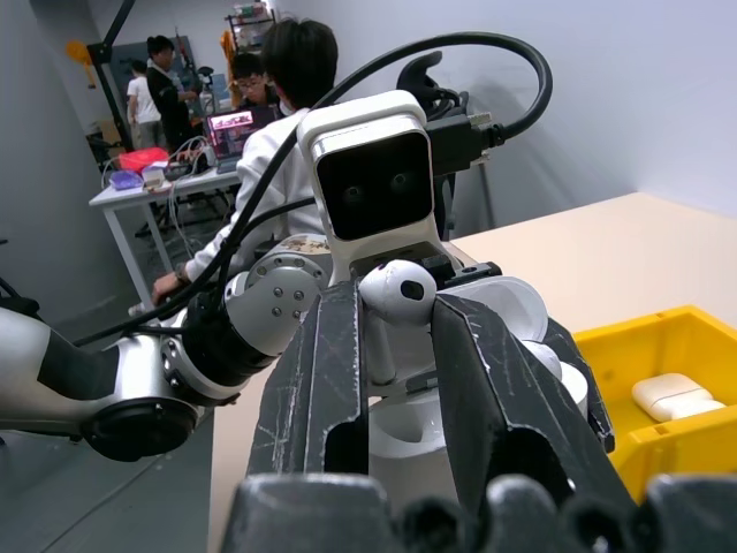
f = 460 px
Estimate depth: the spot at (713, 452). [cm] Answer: 27.4
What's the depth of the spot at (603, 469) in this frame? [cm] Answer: 5.7
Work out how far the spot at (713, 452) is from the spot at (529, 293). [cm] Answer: 23.1
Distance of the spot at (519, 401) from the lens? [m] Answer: 0.063
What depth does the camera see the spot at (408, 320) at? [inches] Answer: 3.8
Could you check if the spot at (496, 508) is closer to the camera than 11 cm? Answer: yes
